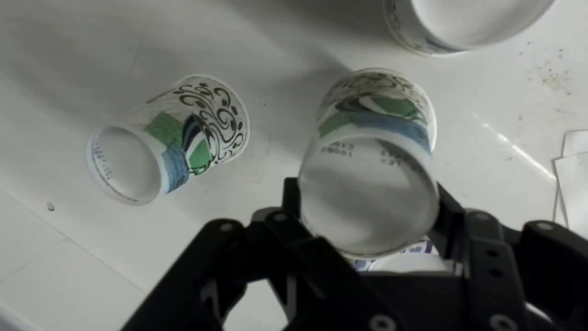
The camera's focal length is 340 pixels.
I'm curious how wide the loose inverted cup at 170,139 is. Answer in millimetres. 60 mm
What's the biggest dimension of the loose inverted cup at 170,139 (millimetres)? 129 mm
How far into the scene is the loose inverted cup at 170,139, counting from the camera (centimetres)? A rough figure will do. 23 cm
